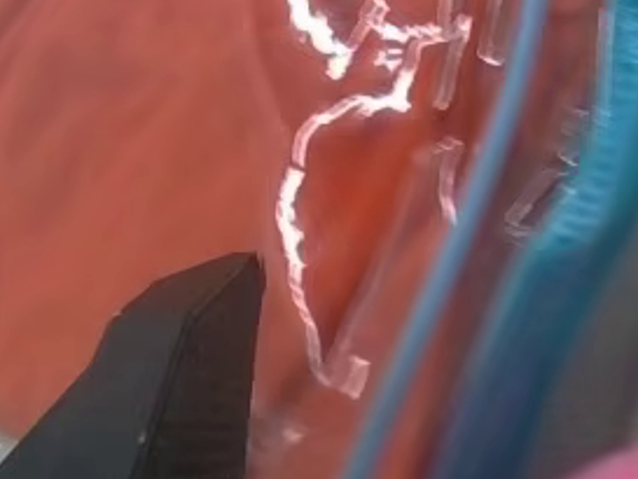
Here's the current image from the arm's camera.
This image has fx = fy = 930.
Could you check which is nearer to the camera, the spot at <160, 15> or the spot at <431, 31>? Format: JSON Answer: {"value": "spot at <431, 31>"}
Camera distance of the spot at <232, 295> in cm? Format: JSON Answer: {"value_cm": 9.3}
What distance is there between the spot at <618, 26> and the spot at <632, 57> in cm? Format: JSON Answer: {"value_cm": 0.5}
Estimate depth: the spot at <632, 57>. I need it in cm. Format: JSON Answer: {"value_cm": 12.0}
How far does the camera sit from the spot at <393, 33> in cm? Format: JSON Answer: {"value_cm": 13.8}
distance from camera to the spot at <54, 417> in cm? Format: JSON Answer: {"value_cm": 7.2}
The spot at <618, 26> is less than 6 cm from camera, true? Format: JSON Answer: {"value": false}
